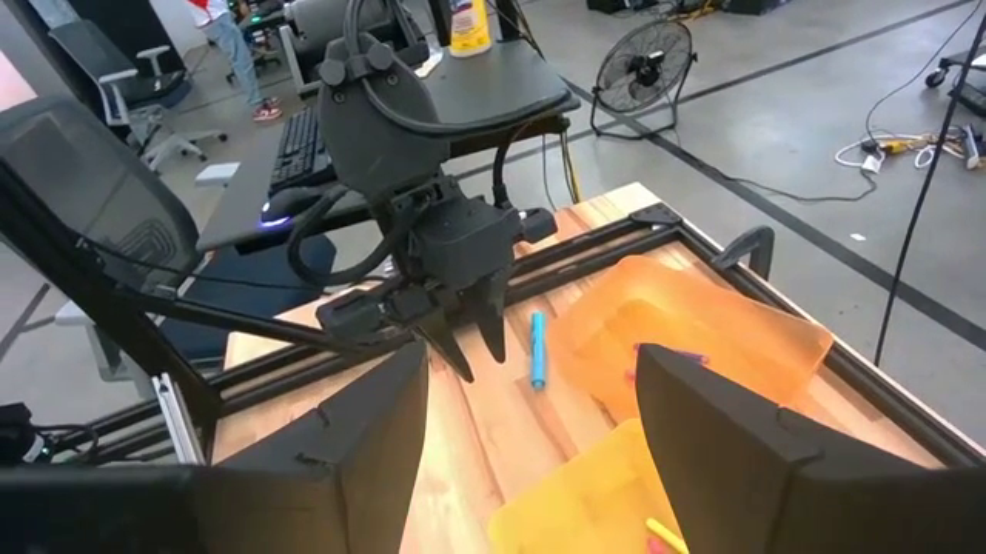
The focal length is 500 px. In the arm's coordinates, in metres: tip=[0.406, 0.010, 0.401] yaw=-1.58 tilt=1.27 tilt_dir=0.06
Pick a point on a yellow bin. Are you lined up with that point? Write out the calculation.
Yellow bin: at (580, 514)
Where the gripper would land, going straight down: below the picture
Offset right in the picture ≈ -0.013 m
Offset up in the picture ≈ 0.168 m
Picture right, in the arm's axes = (cos(yaw), sin(yaw)) = (cos(-1.58), sin(-1.58)) = (-0.009, -1.000)
Picture up, in the arm's axes = (-sin(yaw), cos(yaw)) = (1.000, -0.009)
Move = offset right × picture right + offset up × picture up = -0.013 × (-0.009, -1.000) + 0.168 × (1.000, -0.009) = (0.168, 0.011) m
New position = tip + move = (0.406, 0.010) + (0.168, 0.011) = (0.574, 0.021) m
Length of the move = √(0.168² + 0.011²) = 0.168 m
Lined up (within 0.02 m)? 0.168 ≥ 0.02, so no
